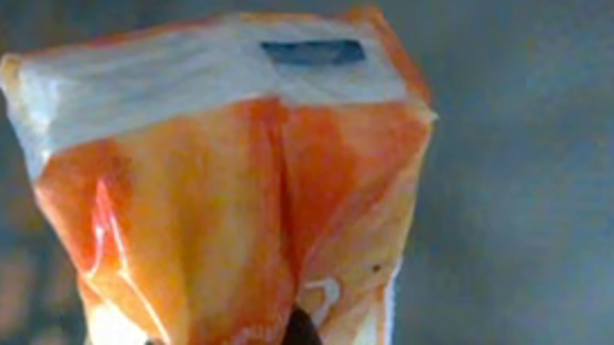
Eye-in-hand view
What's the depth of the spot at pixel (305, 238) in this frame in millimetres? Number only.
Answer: 92
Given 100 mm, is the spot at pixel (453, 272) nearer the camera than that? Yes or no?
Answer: No.
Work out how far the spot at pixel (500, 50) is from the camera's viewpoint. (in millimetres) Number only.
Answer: 191
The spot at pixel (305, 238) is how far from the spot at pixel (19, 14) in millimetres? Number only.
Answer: 123
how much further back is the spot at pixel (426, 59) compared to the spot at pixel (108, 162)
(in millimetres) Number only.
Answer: 118
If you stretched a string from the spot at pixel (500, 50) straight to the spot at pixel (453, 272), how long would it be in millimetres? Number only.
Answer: 62
